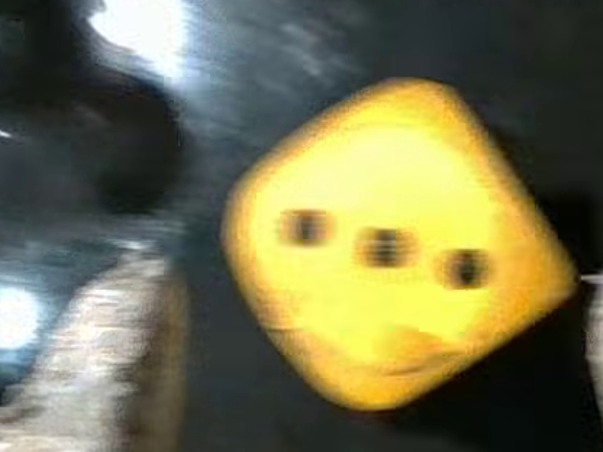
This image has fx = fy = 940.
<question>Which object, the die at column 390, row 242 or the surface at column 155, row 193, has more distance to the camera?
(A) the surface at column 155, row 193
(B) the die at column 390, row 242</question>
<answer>A</answer>
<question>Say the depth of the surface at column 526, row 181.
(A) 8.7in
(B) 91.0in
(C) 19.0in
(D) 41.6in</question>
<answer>A</answer>
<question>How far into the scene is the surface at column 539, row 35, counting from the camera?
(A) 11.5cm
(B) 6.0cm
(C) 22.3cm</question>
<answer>C</answer>
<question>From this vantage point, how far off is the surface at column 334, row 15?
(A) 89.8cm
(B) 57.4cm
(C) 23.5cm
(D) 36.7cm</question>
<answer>C</answer>
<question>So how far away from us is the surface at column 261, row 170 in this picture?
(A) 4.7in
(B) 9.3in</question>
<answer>B</answer>
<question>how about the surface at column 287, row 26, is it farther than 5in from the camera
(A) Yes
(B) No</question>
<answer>A</answer>
